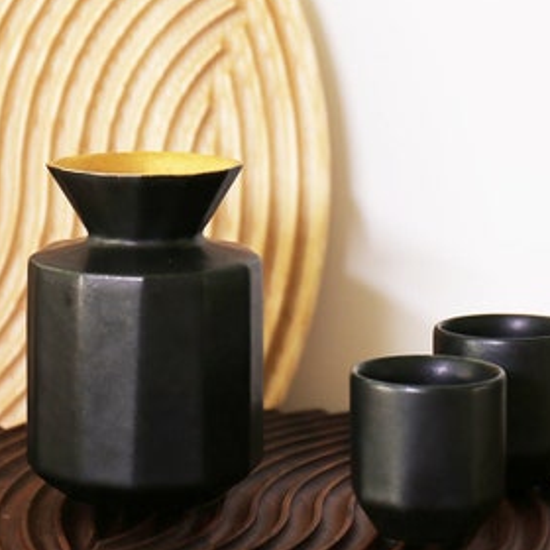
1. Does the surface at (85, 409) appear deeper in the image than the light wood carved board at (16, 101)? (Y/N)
N.
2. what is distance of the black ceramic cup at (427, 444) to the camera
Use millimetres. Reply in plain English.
I'd estimate 841 millimetres.
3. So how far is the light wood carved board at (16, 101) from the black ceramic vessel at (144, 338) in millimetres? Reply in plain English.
Around 198 millimetres, point to point.
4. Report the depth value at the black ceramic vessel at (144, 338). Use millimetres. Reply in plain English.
865 millimetres, roughly.
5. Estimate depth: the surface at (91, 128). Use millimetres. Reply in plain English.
Somewhere near 1028 millimetres.
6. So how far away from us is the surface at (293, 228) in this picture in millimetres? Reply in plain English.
The camera is 1030 millimetres from the surface at (293, 228).
